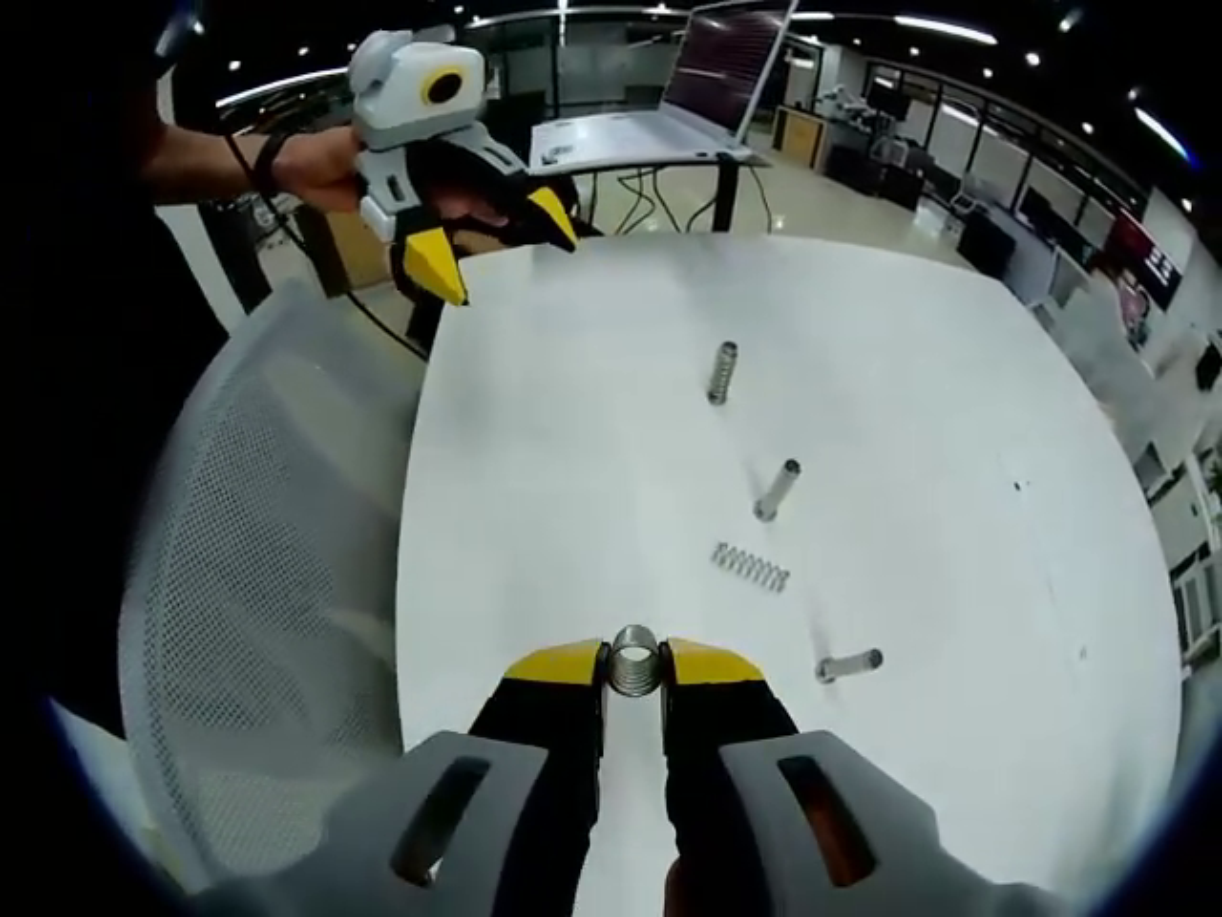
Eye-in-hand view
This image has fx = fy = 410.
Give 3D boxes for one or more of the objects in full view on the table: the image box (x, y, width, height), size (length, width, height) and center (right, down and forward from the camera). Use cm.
1. metal pin: [815, 648, 69, 36]; [1.3, 1.2, 5.7]; [13.1, 11.7, 17.7] cm
2. metal pin: [706, 342, 31, 63]; [1.4, 1.0, 5.5]; [8.5, -6.3, 30.3] cm

